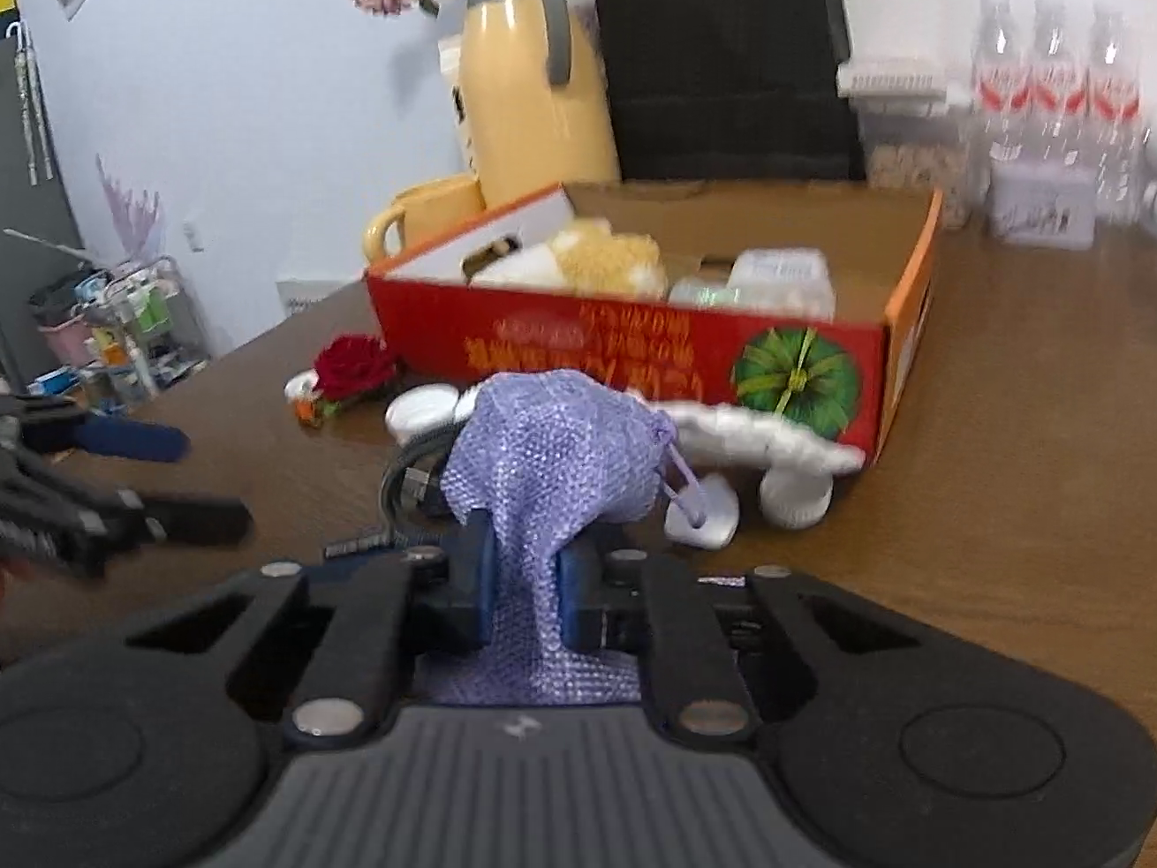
Relative position in the image: is the purple knit cloth at <555, 451> right or left of the red flower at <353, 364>?
Answer:
right
Determine if the red cardboard box at <834, 375> sits right or left of the red flower in the picture.
Answer:
right
Is the red cardboard box at <834, 375> at a larger or smaller distance from the camera than the purple knit cloth at <555, 451>? Say farther or closer.
Answer:
farther
